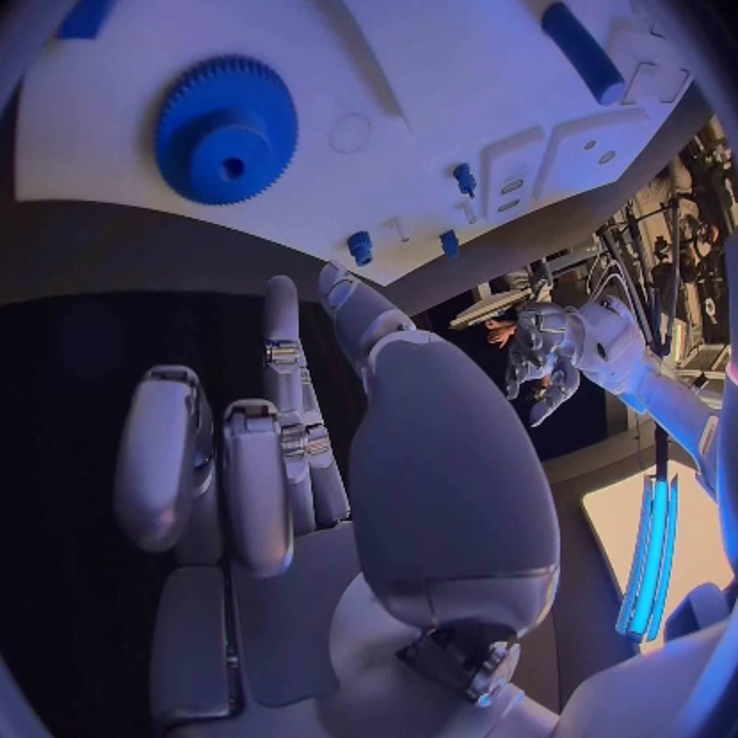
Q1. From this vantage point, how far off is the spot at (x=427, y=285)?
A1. 47.3 cm

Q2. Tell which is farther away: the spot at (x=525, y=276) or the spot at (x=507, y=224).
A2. the spot at (x=525, y=276)

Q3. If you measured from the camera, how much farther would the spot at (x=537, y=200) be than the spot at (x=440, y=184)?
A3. 5.0 cm

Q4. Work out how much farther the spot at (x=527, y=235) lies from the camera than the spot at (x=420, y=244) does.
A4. 8.1 cm

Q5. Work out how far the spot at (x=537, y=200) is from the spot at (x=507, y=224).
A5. 7.0 cm

